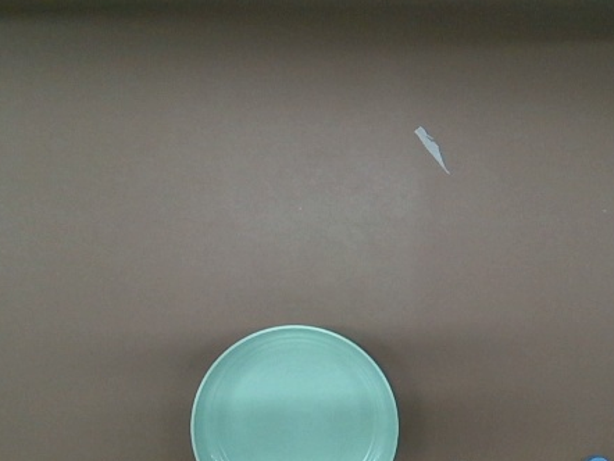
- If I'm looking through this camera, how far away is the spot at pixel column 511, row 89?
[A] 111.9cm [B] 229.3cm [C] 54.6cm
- [C]
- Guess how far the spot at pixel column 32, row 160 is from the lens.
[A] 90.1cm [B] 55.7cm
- [B]
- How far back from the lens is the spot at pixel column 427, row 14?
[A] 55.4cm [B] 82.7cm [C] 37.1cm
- [A]
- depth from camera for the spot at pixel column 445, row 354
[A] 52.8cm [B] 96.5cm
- [A]
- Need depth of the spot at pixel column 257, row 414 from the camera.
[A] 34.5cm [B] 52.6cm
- [B]
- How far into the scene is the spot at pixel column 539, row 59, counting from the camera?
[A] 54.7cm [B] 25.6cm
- [A]
